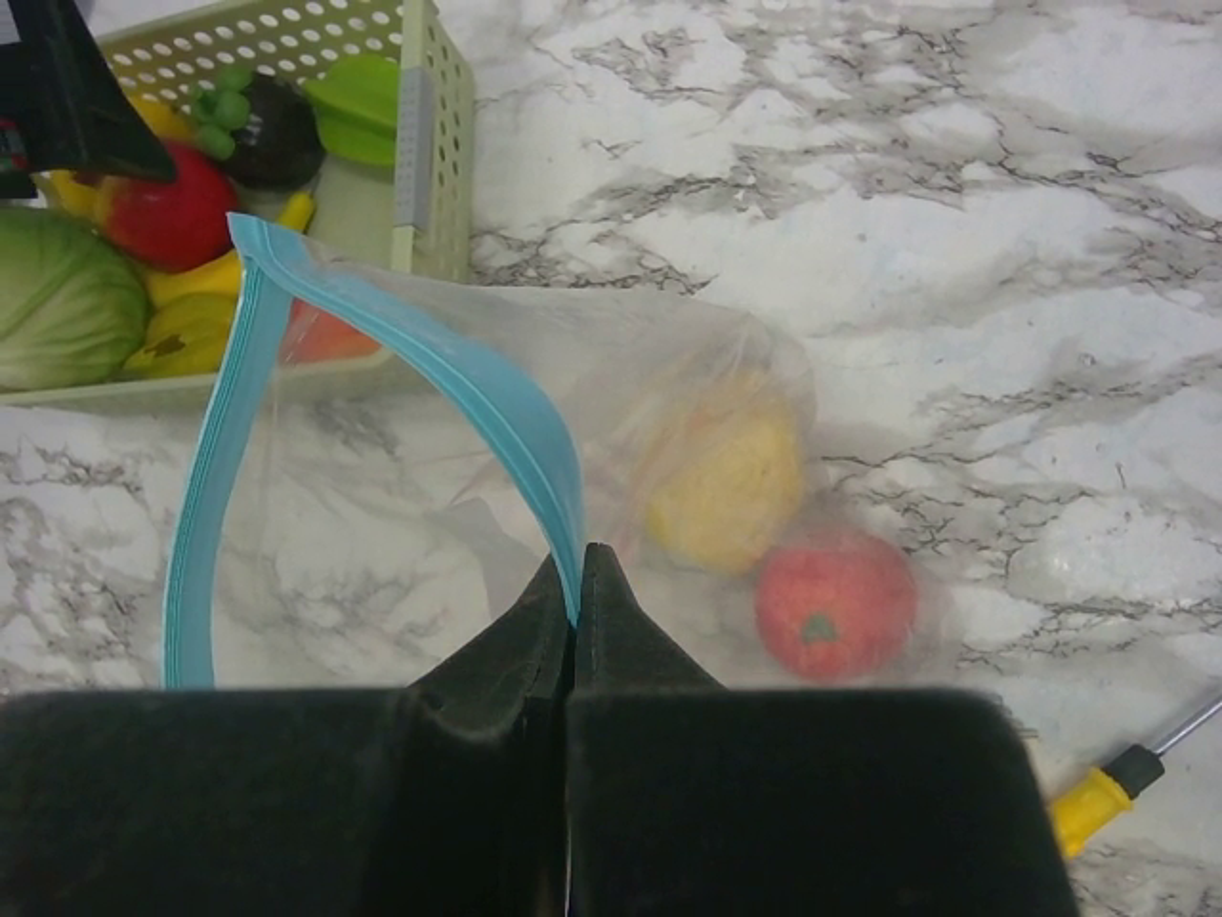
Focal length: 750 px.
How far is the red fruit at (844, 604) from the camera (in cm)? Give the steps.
Actual size ≈ 7.2 cm
Endpoints: (758, 631), (913, 583)
Size in pixels = √((913 - 758)² + (631 - 583)²) = 162 px
Depth = focal length × actual size / size in pixels = 750 × 7.2 / 162 = 33.3 cm
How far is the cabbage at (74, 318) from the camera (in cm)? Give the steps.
Actual size ≈ 9.4 cm
Endpoints: (74, 218), (74, 384)
Size in pixels = 384 - 218 = 166 px
Depth = focal length × actual size / size in pixels = 750 × 9.4 / 166 = 42.5 cm
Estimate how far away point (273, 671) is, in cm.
42.6
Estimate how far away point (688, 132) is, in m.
0.397
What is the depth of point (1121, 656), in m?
0.308
